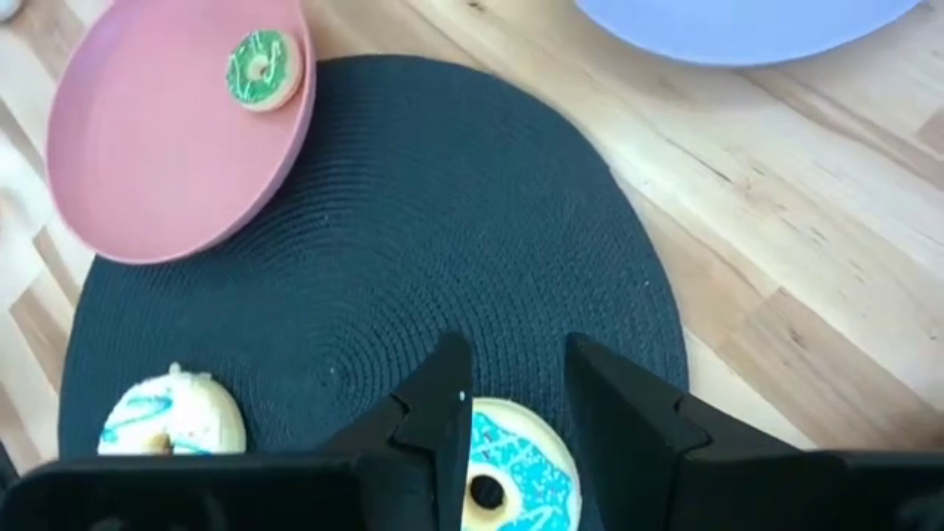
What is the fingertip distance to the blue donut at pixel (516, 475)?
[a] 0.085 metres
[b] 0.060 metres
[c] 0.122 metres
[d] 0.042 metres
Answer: [c] 0.122 metres
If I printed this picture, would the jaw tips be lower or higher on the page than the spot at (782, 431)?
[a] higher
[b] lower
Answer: [a] higher
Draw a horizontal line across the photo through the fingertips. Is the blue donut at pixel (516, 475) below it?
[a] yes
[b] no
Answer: [a] yes
